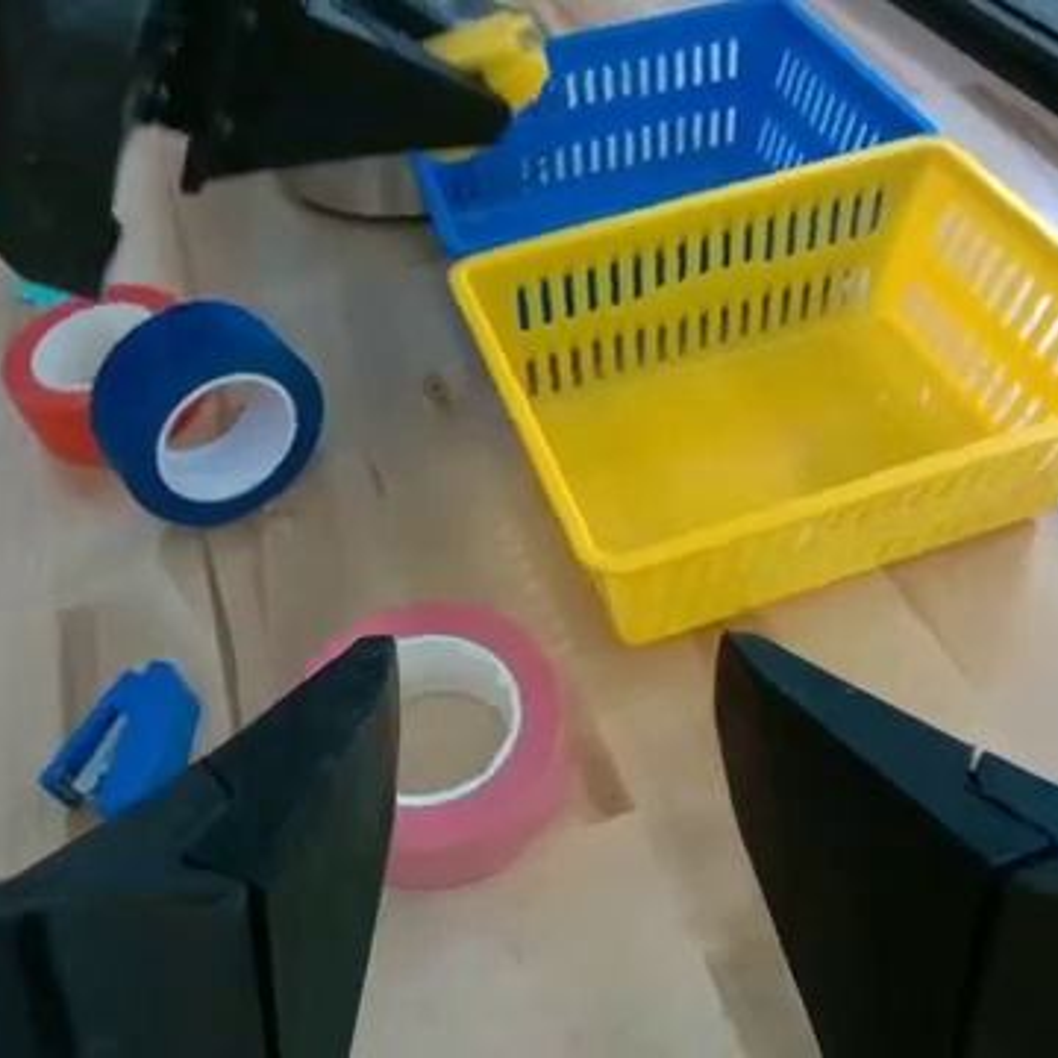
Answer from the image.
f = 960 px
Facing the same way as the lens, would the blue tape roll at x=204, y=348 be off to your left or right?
left
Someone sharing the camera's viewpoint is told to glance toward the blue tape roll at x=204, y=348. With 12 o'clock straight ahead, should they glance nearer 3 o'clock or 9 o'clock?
9 o'clock
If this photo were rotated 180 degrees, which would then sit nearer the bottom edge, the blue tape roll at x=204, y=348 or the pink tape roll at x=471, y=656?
the blue tape roll
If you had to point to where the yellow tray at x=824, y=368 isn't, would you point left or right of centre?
left
